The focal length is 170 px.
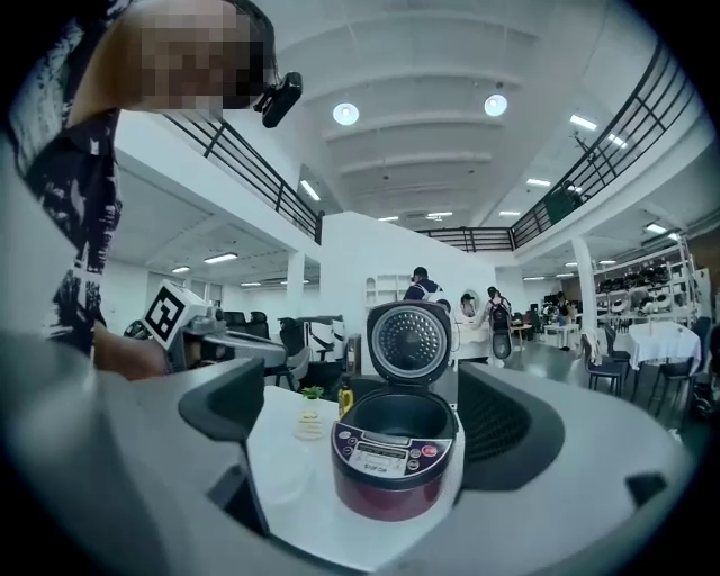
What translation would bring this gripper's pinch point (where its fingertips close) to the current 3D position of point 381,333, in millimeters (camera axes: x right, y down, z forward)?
(81, 114, 429)

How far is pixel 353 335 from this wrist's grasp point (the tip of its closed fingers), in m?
3.311

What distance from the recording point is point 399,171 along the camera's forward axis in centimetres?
530.3

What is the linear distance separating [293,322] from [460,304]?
3116 mm

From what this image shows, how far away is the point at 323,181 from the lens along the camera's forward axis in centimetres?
450.4

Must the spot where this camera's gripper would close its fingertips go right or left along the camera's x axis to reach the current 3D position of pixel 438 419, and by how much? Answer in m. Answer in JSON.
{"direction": "right", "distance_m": 0.209}

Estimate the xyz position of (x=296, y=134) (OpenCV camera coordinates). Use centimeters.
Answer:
(-149.2, -351.9, 313.3)

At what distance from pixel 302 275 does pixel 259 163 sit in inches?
87.15

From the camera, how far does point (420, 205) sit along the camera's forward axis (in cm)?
695.7

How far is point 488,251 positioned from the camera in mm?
4387

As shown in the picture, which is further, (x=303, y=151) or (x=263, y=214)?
(x=303, y=151)

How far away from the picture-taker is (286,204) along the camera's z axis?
3.017m

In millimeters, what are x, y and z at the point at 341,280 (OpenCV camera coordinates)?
(-401, -36, 3791)

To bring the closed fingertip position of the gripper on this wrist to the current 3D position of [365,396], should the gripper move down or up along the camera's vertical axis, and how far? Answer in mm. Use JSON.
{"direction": "down", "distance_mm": 295}

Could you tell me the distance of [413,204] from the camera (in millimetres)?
6927

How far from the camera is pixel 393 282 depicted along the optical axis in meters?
3.397

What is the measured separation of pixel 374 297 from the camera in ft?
11.190

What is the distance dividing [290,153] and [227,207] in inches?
97.71

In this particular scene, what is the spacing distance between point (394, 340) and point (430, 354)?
122 mm

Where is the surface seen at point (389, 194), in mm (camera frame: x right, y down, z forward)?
(1251, -3611, 6420)

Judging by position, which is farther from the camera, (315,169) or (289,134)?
(315,169)

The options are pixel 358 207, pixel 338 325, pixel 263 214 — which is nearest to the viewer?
pixel 263 214

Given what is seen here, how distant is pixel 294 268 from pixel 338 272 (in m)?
1.035

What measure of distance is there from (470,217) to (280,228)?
8244 mm

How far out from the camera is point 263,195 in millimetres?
2468

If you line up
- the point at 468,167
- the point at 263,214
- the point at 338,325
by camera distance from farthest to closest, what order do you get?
1. the point at 468,167
2. the point at 338,325
3. the point at 263,214
